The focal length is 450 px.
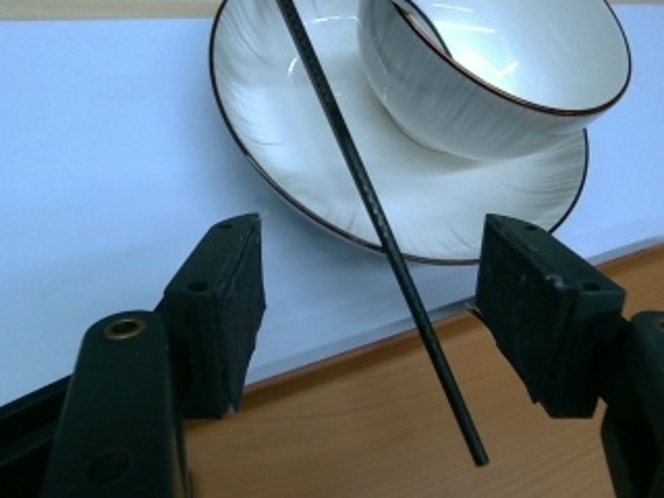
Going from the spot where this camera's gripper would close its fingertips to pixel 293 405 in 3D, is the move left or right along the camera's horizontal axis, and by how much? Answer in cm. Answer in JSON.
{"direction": "left", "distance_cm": 2.6}

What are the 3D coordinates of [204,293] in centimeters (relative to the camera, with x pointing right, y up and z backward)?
(-2.1, -0.7, -7.4)

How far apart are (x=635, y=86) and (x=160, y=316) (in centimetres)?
34.7

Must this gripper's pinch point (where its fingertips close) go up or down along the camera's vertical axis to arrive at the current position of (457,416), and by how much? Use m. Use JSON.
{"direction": "down", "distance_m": 0.050}

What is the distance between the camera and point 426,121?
175mm

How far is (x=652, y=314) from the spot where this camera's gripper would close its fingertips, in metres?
0.057

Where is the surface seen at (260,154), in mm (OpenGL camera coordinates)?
(-29, 39, -185)

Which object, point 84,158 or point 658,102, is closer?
point 84,158

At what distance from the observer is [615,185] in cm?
25.2

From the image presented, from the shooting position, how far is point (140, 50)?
208 mm

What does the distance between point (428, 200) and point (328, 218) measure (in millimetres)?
51

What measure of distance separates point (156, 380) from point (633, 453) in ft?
0.229

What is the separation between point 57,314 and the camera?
15.4 cm

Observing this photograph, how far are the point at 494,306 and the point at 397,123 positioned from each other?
0.430 ft

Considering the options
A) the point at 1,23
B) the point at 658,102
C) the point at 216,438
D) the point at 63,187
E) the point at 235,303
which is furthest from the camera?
the point at 658,102

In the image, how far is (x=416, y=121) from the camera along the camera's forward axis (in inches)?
7.11

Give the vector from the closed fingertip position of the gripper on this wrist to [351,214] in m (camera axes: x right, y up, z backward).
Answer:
(-0.004, 0.017, -0.080)

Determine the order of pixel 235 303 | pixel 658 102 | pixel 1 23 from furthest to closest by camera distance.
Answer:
pixel 658 102, pixel 1 23, pixel 235 303

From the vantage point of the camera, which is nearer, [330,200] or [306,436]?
[306,436]

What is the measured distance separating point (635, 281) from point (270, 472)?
19.7cm

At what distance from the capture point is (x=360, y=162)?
166 millimetres

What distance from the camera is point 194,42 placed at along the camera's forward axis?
21.8cm

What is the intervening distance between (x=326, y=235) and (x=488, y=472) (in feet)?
0.363

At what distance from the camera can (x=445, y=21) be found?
0.740 feet

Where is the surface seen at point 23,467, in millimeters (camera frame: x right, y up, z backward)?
(-43, -30, -63)

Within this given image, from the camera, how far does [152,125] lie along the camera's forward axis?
19.4cm

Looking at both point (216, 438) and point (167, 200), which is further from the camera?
point (167, 200)
